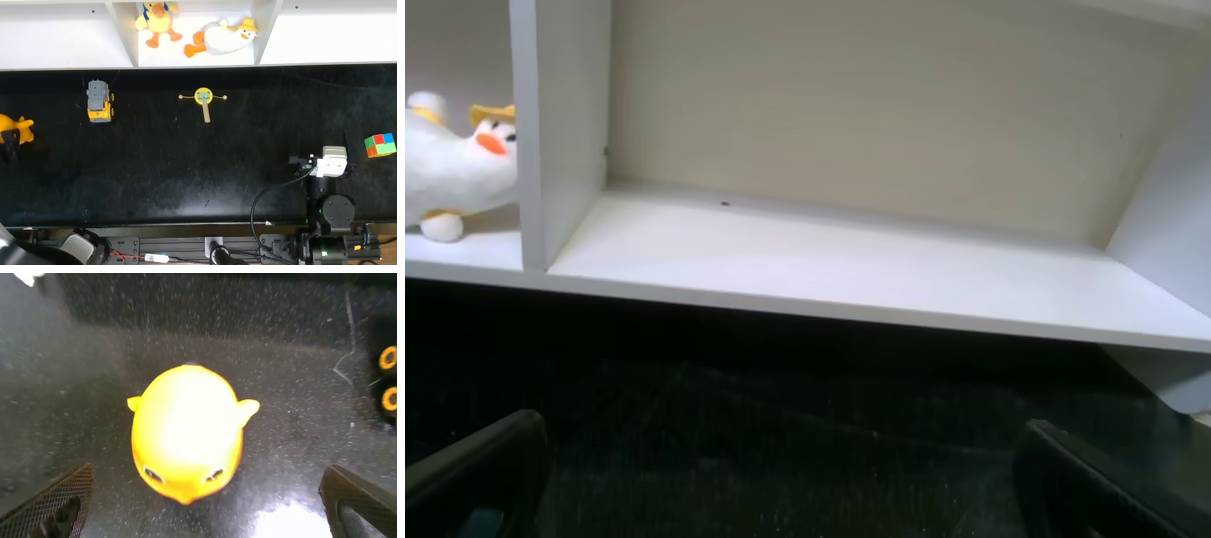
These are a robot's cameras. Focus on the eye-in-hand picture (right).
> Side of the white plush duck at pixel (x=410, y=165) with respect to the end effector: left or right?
Left.
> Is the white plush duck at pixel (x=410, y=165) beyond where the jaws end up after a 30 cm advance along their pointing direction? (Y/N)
N.
